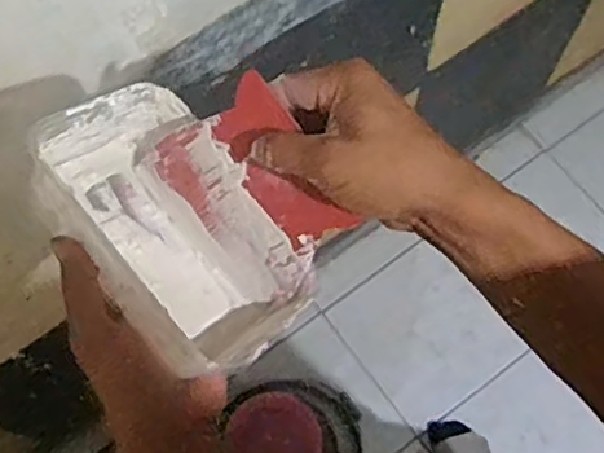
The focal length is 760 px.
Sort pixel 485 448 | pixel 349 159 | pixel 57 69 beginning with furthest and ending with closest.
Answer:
1. pixel 485 448
2. pixel 57 69
3. pixel 349 159

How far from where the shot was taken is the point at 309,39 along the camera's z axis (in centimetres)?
83.7

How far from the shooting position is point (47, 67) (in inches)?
22.98

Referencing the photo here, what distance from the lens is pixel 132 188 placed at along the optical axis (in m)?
0.47

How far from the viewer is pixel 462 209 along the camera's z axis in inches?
15.80

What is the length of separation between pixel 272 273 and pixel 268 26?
35.3cm

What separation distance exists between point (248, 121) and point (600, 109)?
4.441ft

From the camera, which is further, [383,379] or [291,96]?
[383,379]

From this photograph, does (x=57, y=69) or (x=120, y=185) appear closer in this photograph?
(x=120, y=185)

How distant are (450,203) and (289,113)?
0.11 metres

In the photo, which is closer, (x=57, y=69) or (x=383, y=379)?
(x=57, y=69)

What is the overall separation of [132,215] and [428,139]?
18.4 centimetres

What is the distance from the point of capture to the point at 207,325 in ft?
1.48

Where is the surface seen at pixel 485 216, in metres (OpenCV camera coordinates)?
(0.097, -0.005, 0.404)

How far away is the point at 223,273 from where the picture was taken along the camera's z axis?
47.3cm

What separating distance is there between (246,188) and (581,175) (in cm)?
126.2

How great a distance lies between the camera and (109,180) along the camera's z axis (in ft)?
1.53

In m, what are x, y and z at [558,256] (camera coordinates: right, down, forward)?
(0.138, 0.016, 0.412)

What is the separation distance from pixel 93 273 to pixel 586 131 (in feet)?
4.59

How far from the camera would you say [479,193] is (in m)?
0.41

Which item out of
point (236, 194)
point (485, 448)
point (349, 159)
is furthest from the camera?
point (485, 448)

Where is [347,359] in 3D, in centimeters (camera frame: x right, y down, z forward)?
(8.6, 25.3, 145.0)

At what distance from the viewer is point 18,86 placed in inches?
23.00
